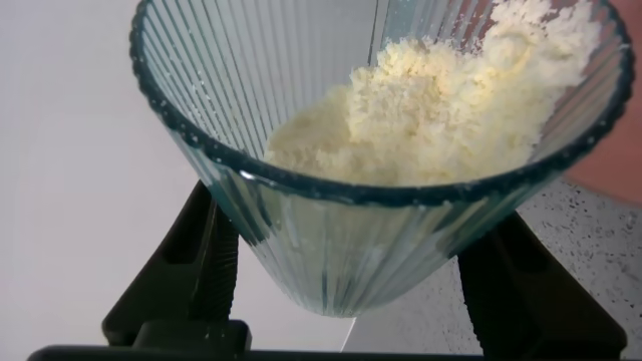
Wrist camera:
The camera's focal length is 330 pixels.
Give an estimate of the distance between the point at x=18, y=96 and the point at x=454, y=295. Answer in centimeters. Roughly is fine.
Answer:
~48 cm
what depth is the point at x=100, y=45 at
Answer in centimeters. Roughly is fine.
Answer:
~31 cm
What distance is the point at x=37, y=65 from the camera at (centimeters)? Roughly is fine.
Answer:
~31 cm
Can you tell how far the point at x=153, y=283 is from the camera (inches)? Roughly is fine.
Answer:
~3 in
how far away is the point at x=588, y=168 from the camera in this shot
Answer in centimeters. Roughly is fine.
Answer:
~12 cm
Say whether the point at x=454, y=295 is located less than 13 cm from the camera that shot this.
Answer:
No
